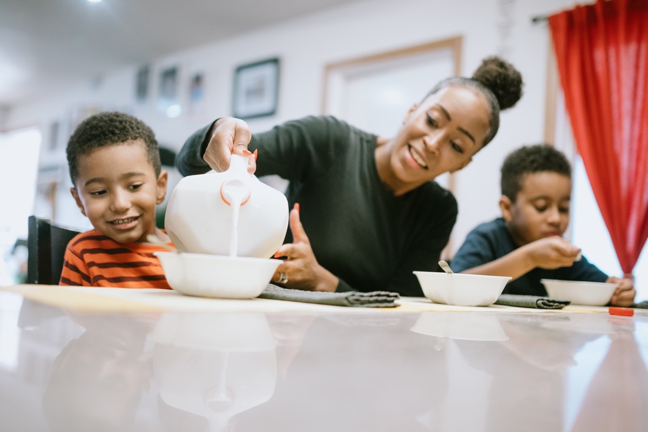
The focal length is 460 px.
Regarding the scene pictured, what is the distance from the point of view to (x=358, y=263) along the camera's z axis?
114 centimetres

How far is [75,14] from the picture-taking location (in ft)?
11.9

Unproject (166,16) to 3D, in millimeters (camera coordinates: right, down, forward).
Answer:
(-1201, -1518, 3529)

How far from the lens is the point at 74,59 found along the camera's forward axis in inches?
171

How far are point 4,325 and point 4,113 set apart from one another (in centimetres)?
676

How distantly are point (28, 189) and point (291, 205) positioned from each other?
17.6 ft

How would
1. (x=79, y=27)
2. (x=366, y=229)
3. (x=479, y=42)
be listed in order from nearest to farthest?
(x=366, y=229) → (x=479, y=42) → (x=79, y=27)

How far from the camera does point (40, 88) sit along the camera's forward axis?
16.6ft

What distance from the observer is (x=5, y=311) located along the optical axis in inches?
12.4

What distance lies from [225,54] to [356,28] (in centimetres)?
121

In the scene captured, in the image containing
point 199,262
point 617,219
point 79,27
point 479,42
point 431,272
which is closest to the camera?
point 199,262

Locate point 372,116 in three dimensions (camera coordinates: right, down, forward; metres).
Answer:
(0.34, -0.68, 3.19)

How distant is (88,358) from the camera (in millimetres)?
201

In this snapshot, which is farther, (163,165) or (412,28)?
(412,28)

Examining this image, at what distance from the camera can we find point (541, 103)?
2461 mm

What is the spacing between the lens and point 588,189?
244 cm

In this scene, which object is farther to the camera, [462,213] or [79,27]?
[79,27]

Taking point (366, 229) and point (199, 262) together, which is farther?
point (366, 229)

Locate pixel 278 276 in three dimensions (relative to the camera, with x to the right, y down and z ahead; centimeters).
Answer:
(-8, 10, 81)

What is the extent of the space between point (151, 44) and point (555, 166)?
139 inches

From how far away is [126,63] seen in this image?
14.5ft

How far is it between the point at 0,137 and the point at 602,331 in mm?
7030

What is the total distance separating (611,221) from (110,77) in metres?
4.47
